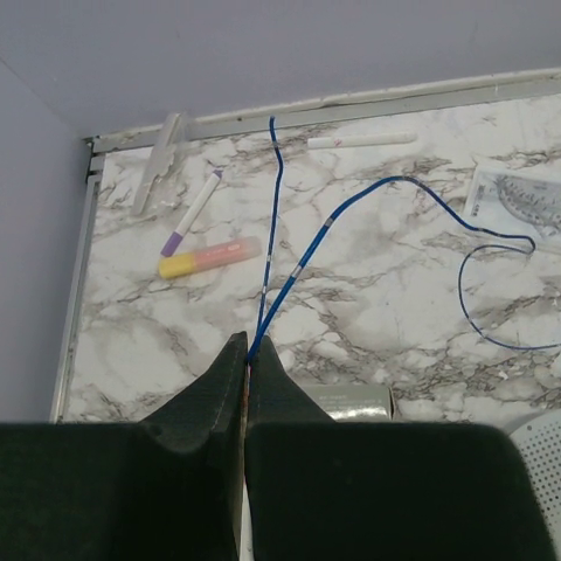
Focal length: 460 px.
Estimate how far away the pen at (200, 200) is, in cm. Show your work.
True size ≈ 12.6 cm
Endpoints: (165, 255), (220, 169)
Size in pixels = √((220 − 165)² + (255 − 169)²) = 102 px
Depth = focal length × true size ÷ size in pixels = 460 × 12.6 ÷ 102 = 56.8 cm
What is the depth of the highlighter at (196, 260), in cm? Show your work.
True size ≈ 12.0 cm
Endpoints: (158, 270), (259, 245)
Size in pixels = √((259 − 158)² + (270 − 245)²) = 104 px
Depth = focal length × true size ÷ size in pixels = 460 × 12.0 ÷ 104 = 53.1 cm
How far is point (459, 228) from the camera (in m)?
0.477
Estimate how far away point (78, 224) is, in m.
0.640
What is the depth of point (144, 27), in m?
0.480
